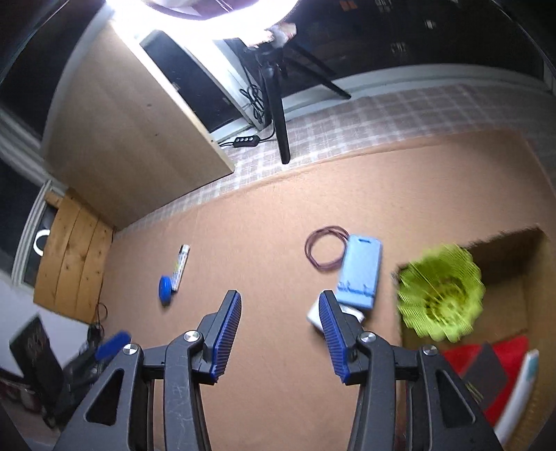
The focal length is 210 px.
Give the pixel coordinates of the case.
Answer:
(361, 271)

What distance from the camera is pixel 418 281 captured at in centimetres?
13.0

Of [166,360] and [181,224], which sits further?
[181,224]

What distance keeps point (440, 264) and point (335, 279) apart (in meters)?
0.118

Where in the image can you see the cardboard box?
[531,305]

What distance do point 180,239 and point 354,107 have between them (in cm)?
41.3

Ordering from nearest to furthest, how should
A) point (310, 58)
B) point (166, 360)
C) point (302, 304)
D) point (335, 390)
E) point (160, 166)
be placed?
point (166, 360)
point (335, 390)
point (302, 304)
point (310, 58)
point (160, 166)

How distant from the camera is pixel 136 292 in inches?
16.31

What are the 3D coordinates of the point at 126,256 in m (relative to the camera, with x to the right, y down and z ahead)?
(-0.450, 0.049, 0.515)

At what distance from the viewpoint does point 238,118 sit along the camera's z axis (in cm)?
43.4

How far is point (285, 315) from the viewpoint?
233mm

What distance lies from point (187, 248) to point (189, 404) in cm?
34.6

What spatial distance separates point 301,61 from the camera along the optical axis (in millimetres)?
293

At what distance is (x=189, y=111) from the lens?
0.292 meters

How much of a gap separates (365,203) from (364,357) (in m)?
0.204

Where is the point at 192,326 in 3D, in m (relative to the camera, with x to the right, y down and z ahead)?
(-0.133, 0.135, 0.293)

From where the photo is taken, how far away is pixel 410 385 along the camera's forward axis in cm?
5.8

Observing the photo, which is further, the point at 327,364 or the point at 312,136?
the point at 312,136

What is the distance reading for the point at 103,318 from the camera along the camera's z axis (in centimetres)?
48.6
